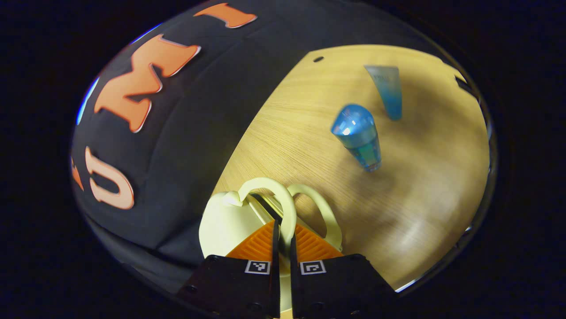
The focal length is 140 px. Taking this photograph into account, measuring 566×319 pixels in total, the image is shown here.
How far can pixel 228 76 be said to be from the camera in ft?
1.382

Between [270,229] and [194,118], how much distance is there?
51.6 centimetres

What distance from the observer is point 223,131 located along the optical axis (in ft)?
1.759

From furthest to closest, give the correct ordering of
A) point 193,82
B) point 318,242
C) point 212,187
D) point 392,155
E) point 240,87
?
point 212,187
point 240,87
point 193,82
point 392,155
point 318,242

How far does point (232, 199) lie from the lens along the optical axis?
0.657 feet

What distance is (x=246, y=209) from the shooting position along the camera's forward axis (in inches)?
7.66

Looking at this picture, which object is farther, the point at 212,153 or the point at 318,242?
the point at 212,153

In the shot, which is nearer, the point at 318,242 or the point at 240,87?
the point at 318,242

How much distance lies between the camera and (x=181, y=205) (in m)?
0.540

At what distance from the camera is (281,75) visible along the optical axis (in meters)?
0.545

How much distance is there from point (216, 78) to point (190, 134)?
25.9 cm

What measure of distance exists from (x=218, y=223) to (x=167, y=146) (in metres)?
0.447

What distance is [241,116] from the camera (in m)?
0.551

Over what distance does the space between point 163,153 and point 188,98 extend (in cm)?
25.1

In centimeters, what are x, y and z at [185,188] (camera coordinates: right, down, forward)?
(-43.6, 13.3, 52.3)

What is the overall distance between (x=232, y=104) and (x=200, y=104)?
0.133 m

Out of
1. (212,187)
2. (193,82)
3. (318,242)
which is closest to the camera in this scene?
(318,242)

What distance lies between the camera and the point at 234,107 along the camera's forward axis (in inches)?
20.17

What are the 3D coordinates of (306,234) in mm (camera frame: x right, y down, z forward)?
(20, 68, 102)

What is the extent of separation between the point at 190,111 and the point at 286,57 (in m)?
0.519

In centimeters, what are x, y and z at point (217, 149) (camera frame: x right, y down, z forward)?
(-27.5, -6.1, 55.5)

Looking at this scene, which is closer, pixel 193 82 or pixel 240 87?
pixel 193 82

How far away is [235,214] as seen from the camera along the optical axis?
181 millimetres
